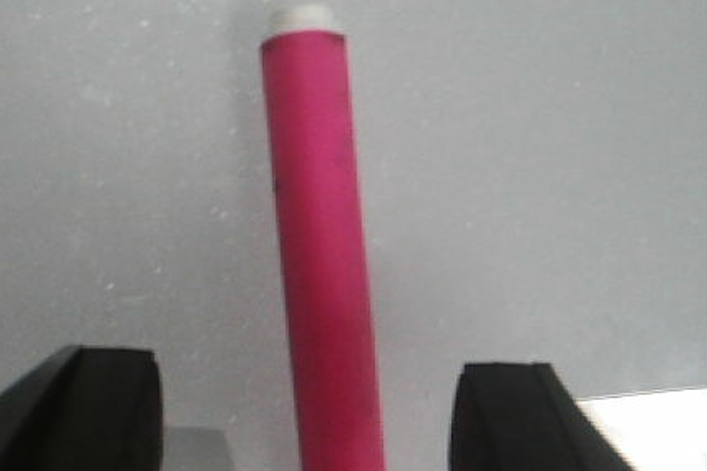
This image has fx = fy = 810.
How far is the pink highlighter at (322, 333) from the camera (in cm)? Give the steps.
Physical size ~ 1.5 cm
Edge pixels: (289, 337), (372, 329)
Size in the image = sqrt((372 - 289)**2 + (337 - 329)**2) = 83 px
Distance from the camera = focal length * physical size / size in the image = 810 * 1.5 / 83 = 14.6 cm
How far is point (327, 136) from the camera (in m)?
0.14
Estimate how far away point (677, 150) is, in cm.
15.6
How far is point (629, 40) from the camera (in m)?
0.16
